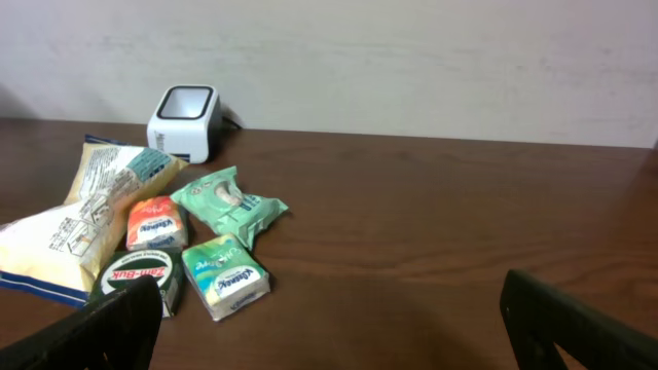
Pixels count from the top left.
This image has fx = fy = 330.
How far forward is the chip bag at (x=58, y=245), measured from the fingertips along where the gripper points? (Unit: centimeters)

16.2

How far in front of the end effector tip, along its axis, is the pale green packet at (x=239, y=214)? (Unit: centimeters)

22.2

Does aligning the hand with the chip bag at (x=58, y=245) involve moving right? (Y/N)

N

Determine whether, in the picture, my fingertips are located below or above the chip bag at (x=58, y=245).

below

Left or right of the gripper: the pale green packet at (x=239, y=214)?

left

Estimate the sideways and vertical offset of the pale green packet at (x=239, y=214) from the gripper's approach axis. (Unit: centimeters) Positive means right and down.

(-9.0, 9.7)

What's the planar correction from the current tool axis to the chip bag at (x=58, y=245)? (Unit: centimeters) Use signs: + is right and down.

(-23.1, 9.5)

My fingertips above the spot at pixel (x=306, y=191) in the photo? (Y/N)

N

